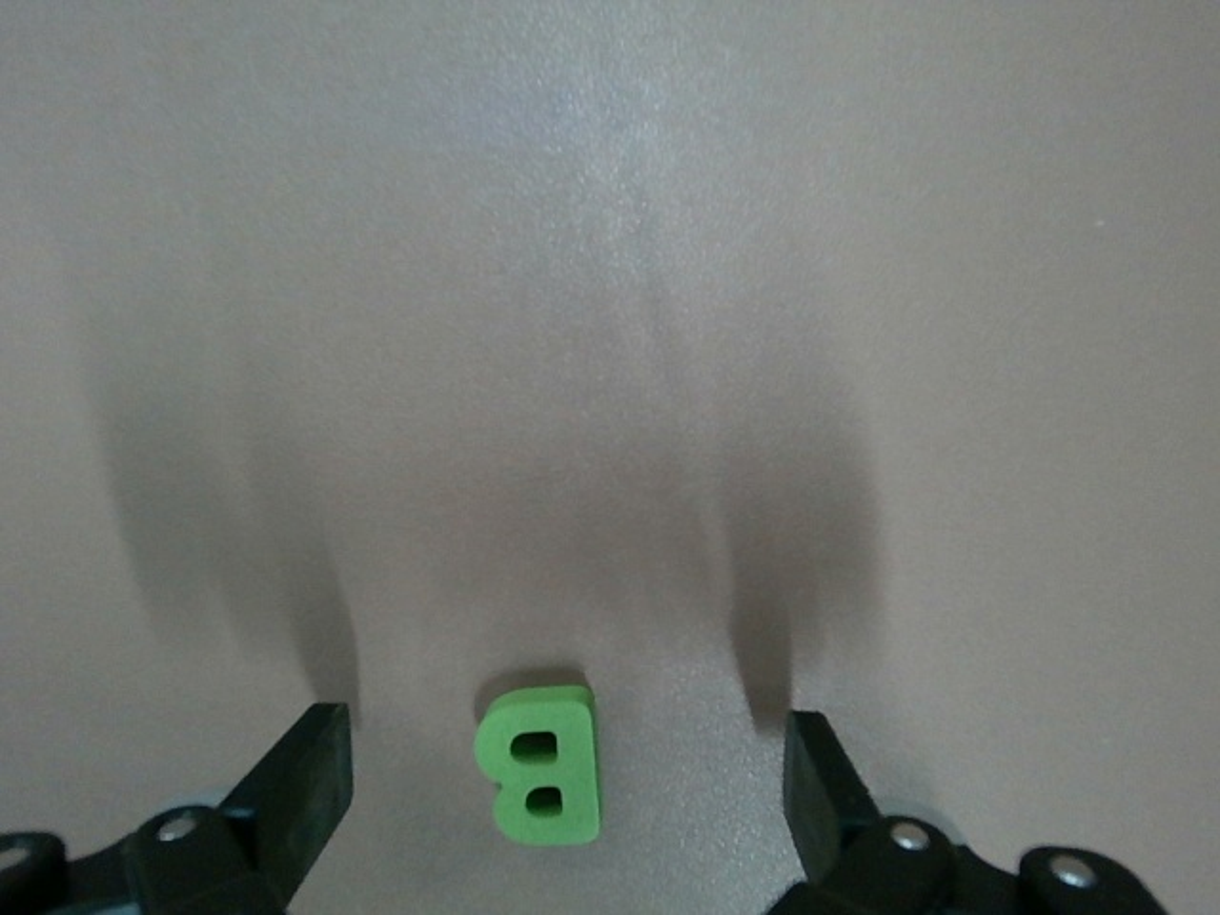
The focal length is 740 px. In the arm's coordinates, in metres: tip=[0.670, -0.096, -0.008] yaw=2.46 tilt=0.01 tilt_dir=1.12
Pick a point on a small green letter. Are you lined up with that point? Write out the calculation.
Small green letter: at (536, 742)
Going straight down, the gripper lands at: (569, 744)
Gap right in the image: about -0.006 m
Gap up in the image: about 0.004 m
Image right, in the arm's axes = (cos(yaw), sin(yaw)) = (cos(2.46), sin(2.46)) = (-0.777, 0.630)
Image up, in the arm's axes = (-sin(yaw), cos(yaw)) = (-0.630, -0.777)
Move = gap right * image right + gap up * image up = -0.006 * (-0.777, 0.630) + 0.004 * (-0.630, -0.777) = (0.002, -0.007) m
New position = tip + move = (0.670, -0.096) + (0.002, -0.007) = (0.672, -0.103) m
Distance to move = sqrt(0.002^2 + (-0.007)^2) = 0.007 m
Lined up (within 0.02 m)? 0.007 < 0.02, so yes
